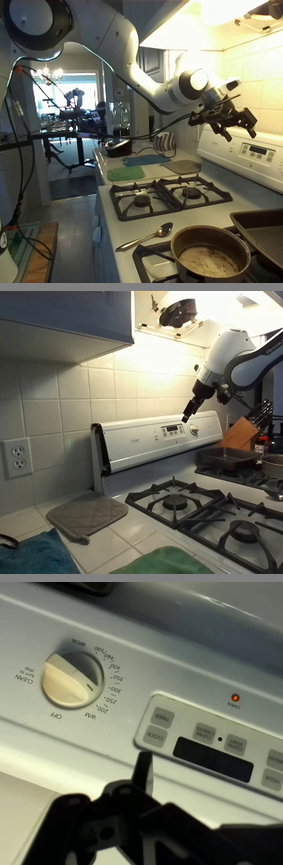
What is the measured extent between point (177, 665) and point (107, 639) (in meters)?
0.07

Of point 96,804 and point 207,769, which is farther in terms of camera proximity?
point 207,769

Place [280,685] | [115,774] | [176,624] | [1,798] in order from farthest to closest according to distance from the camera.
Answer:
1. [176,624]
2. [1,798]
3. [280,685]
4. [115,774]

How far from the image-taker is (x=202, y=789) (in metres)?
0.24

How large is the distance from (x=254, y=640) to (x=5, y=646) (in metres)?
0.28

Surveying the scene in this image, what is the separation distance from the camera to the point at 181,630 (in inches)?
14.26

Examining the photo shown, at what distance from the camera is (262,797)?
236mm

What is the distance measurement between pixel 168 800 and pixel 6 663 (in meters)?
0.18

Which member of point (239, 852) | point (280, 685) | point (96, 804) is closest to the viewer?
point (239, 852)

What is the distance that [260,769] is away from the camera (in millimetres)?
243

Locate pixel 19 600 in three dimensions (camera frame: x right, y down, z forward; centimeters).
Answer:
(-11.3, -11.5, 28.7)

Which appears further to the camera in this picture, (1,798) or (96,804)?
(1,798)

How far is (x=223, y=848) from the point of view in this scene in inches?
2.88

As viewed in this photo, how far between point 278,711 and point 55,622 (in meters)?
0.22

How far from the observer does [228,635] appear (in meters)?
0.37

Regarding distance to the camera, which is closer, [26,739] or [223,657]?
[26,739]

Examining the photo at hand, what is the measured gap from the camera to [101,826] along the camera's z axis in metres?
0.11

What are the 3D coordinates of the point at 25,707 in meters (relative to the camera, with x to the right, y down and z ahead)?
(-0.097, -0.013, 0.258)

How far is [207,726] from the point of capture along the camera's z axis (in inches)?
10.08

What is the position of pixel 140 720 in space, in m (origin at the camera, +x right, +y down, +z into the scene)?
(0.000, -0.003, 0.256)

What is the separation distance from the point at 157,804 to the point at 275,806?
0.17 metres

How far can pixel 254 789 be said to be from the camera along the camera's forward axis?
0.783 ft

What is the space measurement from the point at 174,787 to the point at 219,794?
1.56 inches
